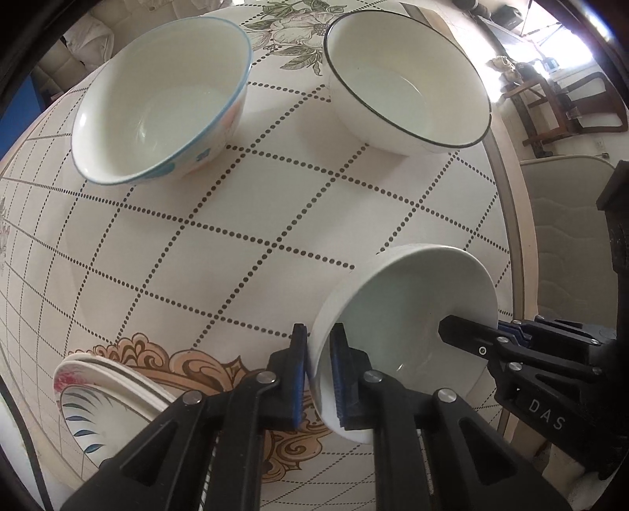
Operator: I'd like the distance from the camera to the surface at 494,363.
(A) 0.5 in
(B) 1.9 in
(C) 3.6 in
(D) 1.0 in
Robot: (C) 3.6 in
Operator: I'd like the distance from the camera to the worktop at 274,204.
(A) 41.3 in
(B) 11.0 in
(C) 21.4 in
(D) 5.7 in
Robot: (D) 5.7 in
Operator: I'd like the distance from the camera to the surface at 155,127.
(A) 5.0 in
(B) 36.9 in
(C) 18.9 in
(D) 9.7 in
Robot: (A) 5.0 in
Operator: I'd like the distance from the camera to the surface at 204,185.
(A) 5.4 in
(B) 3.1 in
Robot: (A) 5.4 in
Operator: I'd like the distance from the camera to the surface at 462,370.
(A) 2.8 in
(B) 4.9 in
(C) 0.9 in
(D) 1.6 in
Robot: (B) 4.9 in
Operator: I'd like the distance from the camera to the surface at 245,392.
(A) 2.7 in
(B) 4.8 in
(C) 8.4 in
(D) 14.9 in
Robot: (A) 2.7 in
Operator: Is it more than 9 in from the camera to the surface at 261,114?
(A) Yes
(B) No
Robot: (B) No
